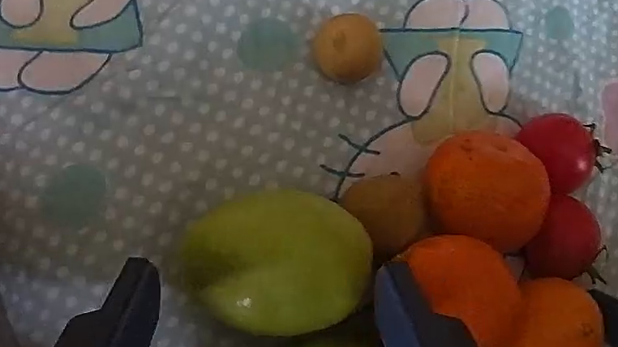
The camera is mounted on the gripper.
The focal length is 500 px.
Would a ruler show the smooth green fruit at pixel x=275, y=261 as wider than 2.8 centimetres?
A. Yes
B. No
A
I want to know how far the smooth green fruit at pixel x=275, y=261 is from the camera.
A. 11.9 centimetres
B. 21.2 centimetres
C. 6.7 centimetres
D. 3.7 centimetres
A
